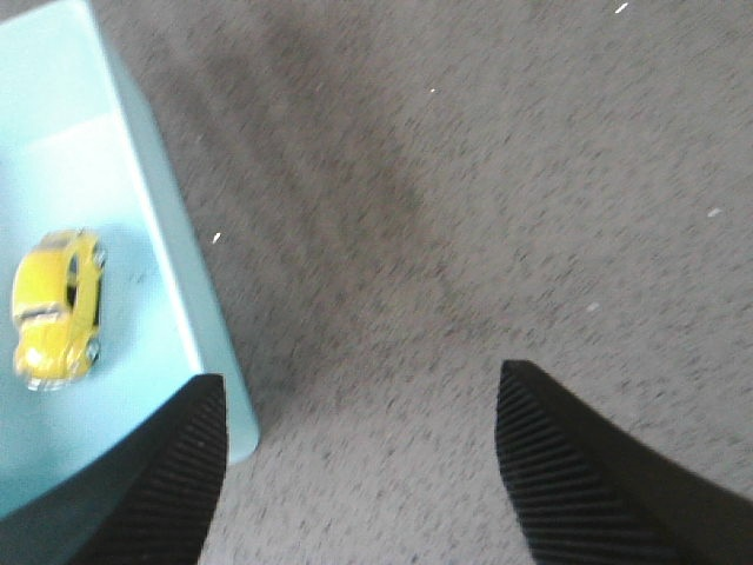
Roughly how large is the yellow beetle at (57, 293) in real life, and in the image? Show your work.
Actual size ≈ 10.5 cm
Opposite edges: (51, 389), (61, 231)
Size in pixels = √((61 − 51)² + (389 − 231)²) = 158 px
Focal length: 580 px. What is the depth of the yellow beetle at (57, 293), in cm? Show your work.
Distance from the camera = focal length × actual size ÷ size in pixels = 580 × 10.5 ÷ 158 = 38.5 cm
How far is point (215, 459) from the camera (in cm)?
10.8
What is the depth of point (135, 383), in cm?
37.7
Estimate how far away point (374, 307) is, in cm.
38.2
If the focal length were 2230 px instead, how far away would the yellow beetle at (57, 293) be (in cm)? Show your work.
Distance from the camera = focal length × actual size ÷ size in pixels = 2230 × 10.5 ÷ 158 = 148.2 cm
